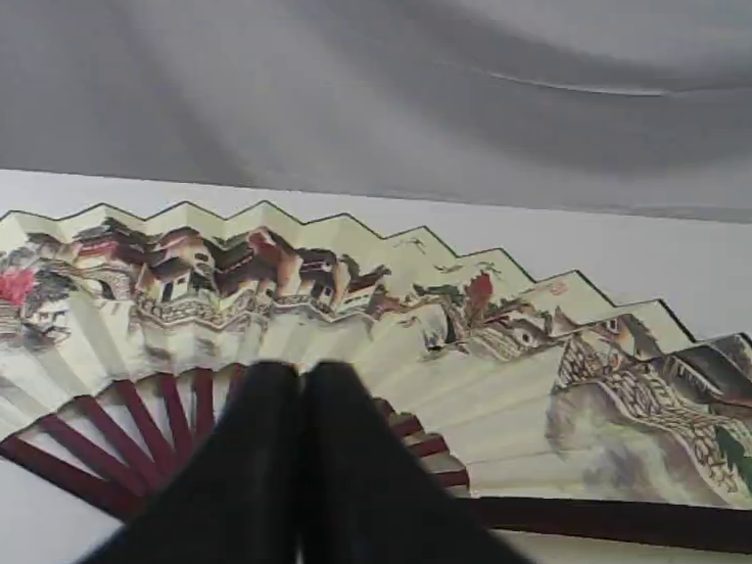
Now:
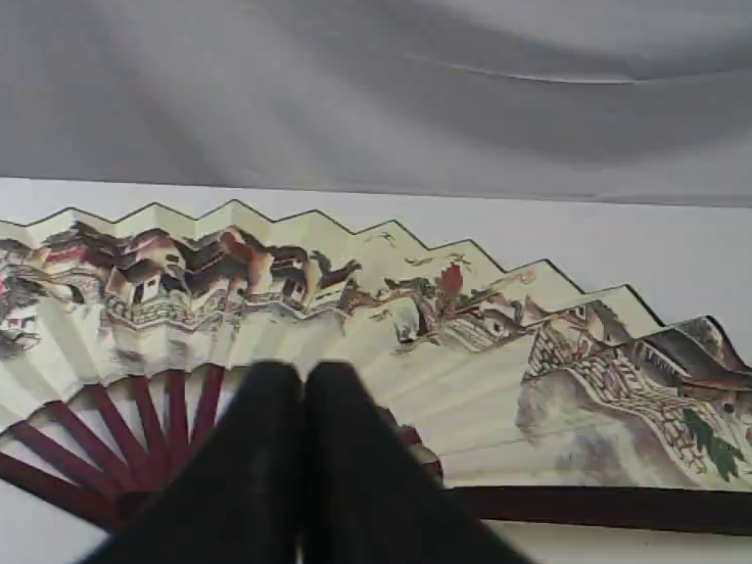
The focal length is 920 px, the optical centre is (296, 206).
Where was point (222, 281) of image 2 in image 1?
[250, 282]
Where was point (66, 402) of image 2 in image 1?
[95, 396]
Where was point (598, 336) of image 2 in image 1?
[629, 350]
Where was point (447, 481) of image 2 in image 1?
[472, 491]
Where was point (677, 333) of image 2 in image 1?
[710, 350]
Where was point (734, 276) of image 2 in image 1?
out of view
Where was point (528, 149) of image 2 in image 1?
[557, 159]
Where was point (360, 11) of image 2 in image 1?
[392, 16]
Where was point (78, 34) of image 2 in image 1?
[110, 31]
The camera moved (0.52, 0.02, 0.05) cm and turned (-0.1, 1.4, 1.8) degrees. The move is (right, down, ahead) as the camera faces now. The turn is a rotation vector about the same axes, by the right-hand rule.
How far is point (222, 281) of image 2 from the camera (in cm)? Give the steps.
In image 1: (250, 282)
Lens distortion: small
Without the rotation = (250, 282) rotated by (0.1, -1.4, -1.8) degrees = (230, 282)
Disparity in x = 230 − 222 = 8 px, too small to triangulate
Depth by eye ≈ 55.3 cm
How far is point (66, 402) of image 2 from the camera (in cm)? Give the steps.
In image 1: (95, 396)
Lens distortion: small
Without the rotation = (95, 396) rotated by (0.1, -1.4, -1.8) degrees = (77, 402)
Disparity in x = 77 − 66 = 11 px
Pixels from centre = 77 − 296 = -219 px
Depth = (focal length × move right − pixels from centre × move ahead) ÷ disparity = (920 × 0.52 − (-219) × 0.05) ÷ 11 = (478.4 − (-10.95)) ÷ 11 = 489.35 ÷ 11 = 44.5 cm
